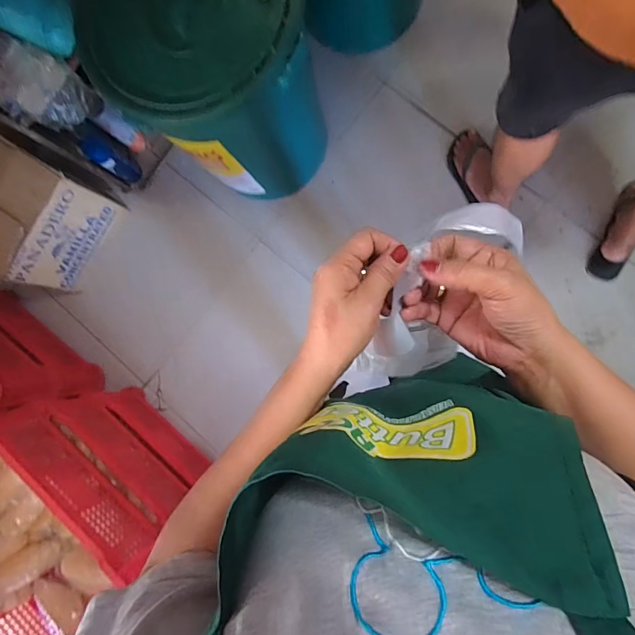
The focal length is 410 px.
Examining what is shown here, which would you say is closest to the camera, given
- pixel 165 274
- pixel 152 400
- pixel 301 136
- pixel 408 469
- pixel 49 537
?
pixel 408 469

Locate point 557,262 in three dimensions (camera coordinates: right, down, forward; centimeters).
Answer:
(66.7, -14.9, 111.2)

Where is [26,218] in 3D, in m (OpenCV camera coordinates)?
(-0.879, -0.297, 1.261)

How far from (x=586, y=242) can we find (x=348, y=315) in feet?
3.510

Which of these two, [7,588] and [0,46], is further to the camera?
[0,46]

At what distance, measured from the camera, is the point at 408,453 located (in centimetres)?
23.5

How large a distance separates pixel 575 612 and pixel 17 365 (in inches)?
50.44

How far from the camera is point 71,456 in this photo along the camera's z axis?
893 millimetres

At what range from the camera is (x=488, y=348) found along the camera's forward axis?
0.993ft

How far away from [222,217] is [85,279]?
0.483m

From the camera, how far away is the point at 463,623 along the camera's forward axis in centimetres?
15.6

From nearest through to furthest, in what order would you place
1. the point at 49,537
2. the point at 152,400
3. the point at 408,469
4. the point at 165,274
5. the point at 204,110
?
the point at 408,469 < the point at 204,110 < the point at 49,537 < the point at 152,400 < the point at 165,274

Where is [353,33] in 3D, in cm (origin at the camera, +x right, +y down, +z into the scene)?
(10.7, -82.3, 120.9)

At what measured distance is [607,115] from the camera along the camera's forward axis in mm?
1118

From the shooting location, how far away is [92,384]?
121.2 cm

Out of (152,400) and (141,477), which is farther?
(152,400)

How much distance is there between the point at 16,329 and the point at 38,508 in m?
0.684

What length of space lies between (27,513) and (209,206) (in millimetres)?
954

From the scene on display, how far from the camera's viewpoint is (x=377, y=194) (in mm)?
1248

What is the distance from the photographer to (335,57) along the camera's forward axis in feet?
4.131

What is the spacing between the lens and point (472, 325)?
0.314m

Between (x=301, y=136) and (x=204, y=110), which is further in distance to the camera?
(x=301, y=136)

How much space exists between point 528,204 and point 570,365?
0.997 m
